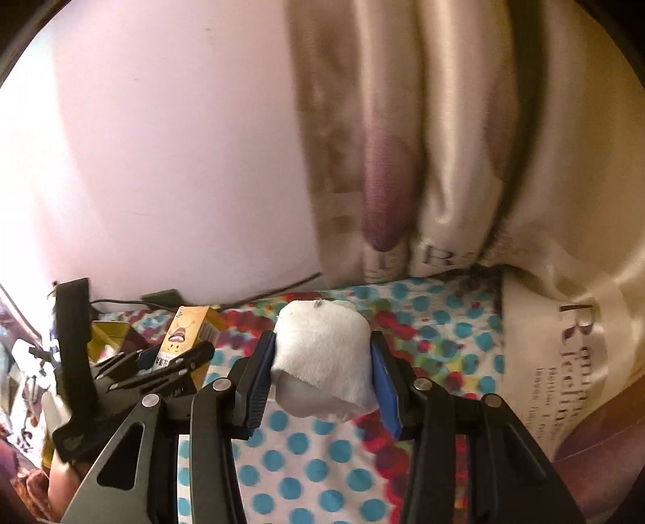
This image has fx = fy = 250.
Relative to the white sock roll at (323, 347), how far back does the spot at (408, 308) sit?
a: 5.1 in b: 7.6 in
b
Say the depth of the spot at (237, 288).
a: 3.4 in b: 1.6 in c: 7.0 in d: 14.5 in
d
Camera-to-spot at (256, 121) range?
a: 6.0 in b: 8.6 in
b
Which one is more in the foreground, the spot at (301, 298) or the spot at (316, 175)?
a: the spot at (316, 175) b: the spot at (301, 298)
a
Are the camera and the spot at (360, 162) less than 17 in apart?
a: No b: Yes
b
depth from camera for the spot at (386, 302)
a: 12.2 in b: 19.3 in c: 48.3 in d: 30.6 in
a
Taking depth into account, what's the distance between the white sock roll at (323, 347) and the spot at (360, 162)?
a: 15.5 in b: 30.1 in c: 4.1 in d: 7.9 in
d
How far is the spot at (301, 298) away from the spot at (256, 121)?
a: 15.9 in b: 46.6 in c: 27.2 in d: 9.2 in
d
